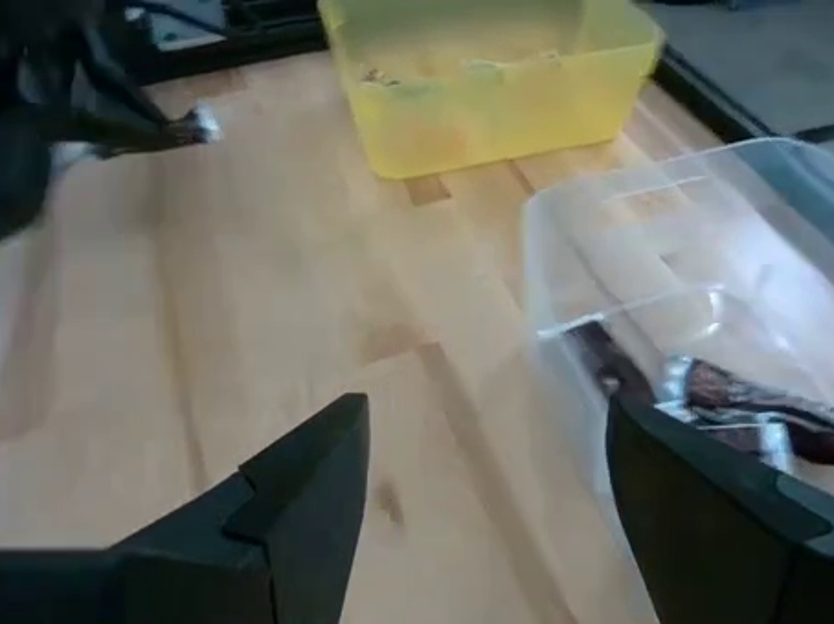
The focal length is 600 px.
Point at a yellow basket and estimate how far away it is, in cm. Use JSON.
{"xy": [487, 81], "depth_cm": 32.7}
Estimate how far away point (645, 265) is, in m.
0.320
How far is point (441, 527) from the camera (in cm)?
23.3
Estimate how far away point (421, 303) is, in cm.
30.4
